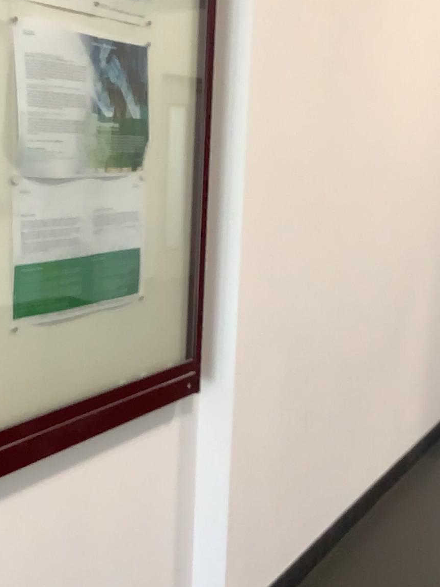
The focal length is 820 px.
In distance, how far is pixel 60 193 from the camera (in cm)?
166

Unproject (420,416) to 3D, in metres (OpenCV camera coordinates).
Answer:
(0.94, 0.57, 3.93)

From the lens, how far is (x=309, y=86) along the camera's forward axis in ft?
7.87

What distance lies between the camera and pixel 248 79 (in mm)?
2084

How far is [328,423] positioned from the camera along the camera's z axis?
9.54 feet

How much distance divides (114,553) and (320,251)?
3.74ft

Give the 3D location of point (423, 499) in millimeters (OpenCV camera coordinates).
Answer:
(831, 842, 3437)

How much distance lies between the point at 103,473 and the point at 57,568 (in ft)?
0.77

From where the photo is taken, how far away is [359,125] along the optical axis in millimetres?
2787

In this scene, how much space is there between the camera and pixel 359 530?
3133mm

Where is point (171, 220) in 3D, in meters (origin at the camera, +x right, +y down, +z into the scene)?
(-0.12, -0.18, 2.02)

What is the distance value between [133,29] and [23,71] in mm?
365

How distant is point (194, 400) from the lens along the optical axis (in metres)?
2.25

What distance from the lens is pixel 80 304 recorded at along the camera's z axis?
177cm

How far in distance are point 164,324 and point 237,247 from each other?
283 mm

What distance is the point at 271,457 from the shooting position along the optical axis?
99.2 inches
